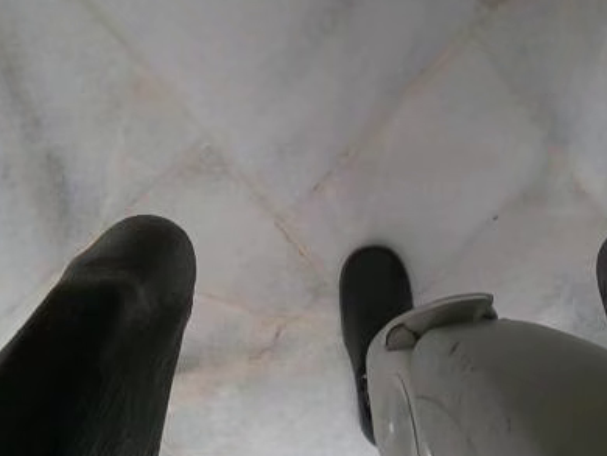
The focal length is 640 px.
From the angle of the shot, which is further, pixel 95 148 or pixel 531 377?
pixel 95 148

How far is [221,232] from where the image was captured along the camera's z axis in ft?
1.976

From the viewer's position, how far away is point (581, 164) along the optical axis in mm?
576

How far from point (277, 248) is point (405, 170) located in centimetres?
14.0

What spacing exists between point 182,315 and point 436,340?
176mm

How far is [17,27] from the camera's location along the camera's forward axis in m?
0.601

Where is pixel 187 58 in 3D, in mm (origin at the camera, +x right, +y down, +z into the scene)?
(-106, -156, 591)

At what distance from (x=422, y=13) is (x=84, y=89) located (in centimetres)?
32.0

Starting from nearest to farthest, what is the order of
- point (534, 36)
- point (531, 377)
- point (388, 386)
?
point (531, 377) → point (388, 386) → point (534, 36)

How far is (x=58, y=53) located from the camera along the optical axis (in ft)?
1.970

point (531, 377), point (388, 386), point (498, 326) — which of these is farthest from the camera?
point (388, 386)

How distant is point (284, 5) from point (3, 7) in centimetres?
25.8

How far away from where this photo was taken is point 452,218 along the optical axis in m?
0.587

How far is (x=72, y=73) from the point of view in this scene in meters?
0.601

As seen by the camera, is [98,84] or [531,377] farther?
[98,84]

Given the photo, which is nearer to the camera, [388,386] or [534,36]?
[388,386]

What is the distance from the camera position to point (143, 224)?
9.7 centimetres

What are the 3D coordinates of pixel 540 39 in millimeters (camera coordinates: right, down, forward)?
(220, -175, 570)

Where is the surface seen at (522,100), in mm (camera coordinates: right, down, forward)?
(204, -119, 575)

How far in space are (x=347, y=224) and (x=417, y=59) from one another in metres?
0.166

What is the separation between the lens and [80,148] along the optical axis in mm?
607

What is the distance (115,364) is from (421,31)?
1.825 feet

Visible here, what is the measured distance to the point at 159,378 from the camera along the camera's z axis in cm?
8.6
